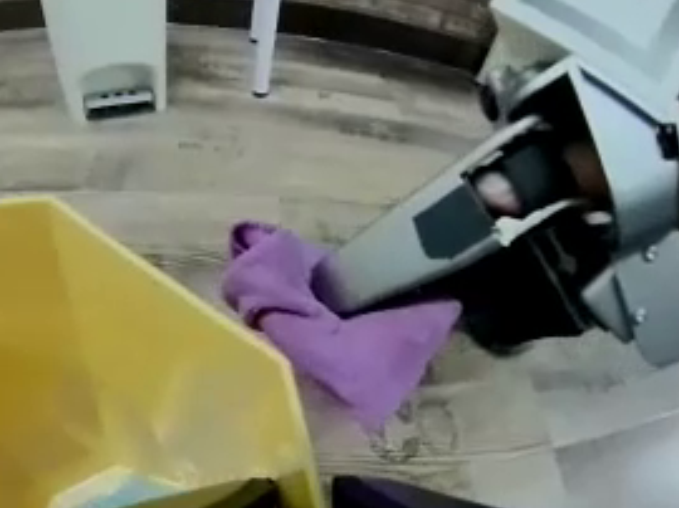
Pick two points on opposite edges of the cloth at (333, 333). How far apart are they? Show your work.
True span ≈ 9.3 cm
Edge pixels: (221, 286), (425, 372)
Apparent span = √((425 − 221)² + (372 − 286)²) = 221 px
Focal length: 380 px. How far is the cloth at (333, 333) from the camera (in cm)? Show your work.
Distance from the camera = focal length × true span ÷ apparent span = 380 × 9.3 ÷ 221 = 16.0 cm
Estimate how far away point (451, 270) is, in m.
0.128
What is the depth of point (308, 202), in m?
0.563
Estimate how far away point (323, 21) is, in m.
0.986
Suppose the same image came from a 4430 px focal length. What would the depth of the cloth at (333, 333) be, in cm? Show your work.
Distance from the camera = focal length × true span ÷ apparent span = 4430 × 9.3 ÷ 221 = 186.4 cm
